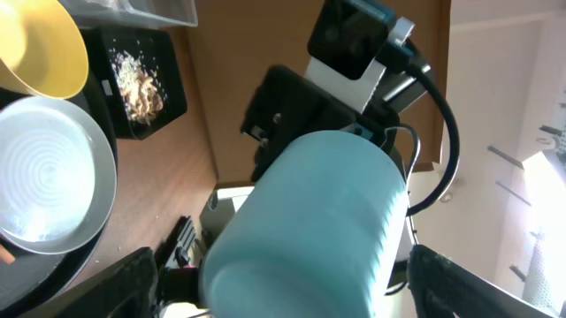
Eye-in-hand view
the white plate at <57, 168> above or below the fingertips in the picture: above
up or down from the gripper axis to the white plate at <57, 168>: down
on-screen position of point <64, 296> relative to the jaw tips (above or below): below
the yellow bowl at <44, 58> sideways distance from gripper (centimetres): left 29
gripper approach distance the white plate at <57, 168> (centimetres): 25
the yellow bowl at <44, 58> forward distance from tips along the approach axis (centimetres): 30
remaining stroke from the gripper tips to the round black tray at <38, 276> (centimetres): 16
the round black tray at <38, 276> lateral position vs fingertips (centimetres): left 28
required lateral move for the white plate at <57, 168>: left
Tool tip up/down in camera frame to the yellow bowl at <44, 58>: up
